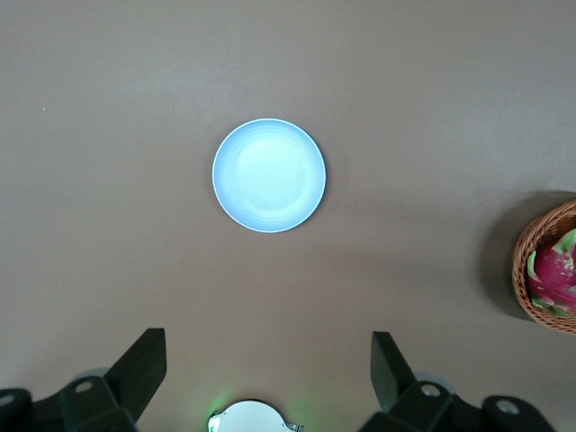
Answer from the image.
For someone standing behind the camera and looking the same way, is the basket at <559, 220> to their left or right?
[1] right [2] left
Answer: [1] right
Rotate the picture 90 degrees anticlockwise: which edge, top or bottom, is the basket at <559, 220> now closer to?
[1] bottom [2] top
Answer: [2] top
